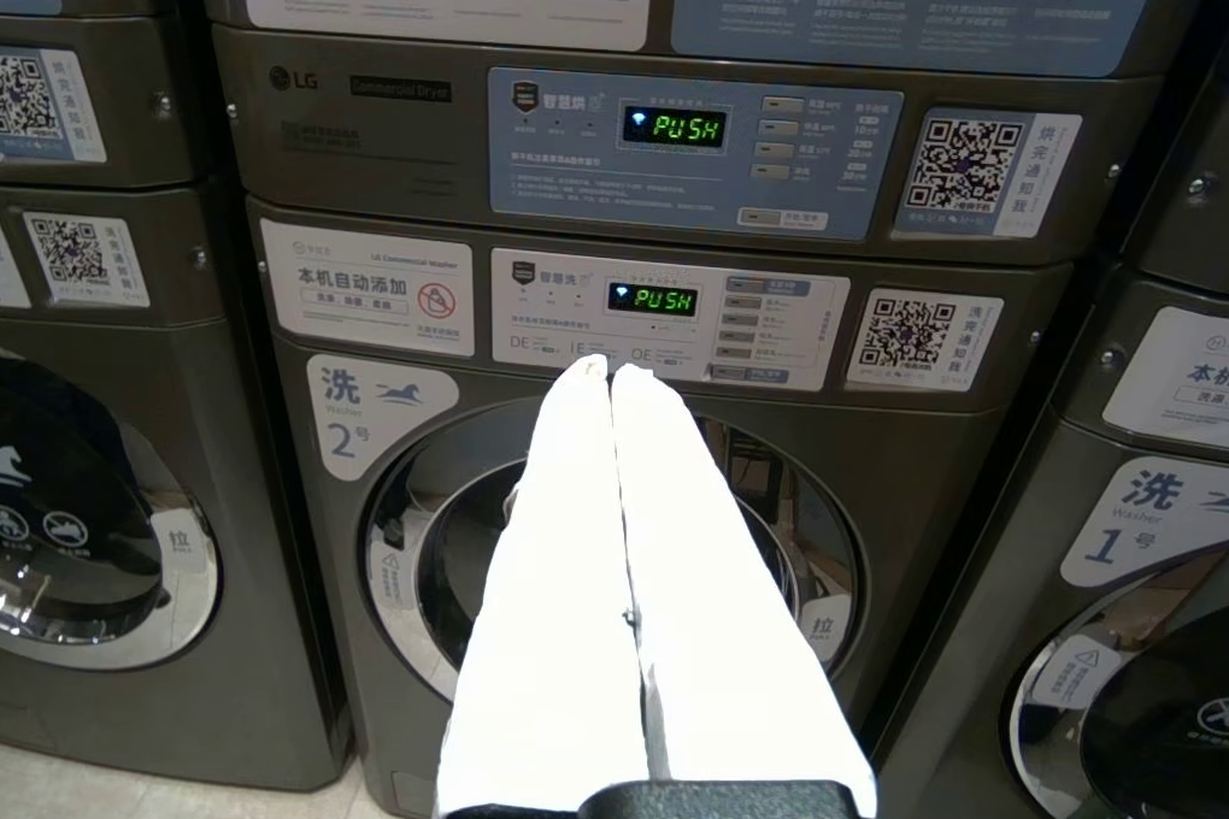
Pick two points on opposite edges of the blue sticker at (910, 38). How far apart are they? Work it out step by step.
True size ~ 28.2 cm
Edge pixels: (672, 38), (1129, 38)
Apparent size = 1129 - 672 = 457 px
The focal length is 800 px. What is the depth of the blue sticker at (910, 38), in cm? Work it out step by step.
Distance from the camera = focal length * true size / apparent size = 800 * 28.2 / 457 = 49.4 cm
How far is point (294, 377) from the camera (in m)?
0.75
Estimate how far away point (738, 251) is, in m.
0.60
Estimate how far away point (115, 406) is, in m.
0.81
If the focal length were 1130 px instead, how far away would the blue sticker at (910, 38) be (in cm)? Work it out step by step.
Distance from the camera = focal length * true size / apparent size = 1130 * 28.2 / 457 = 69.7 cm
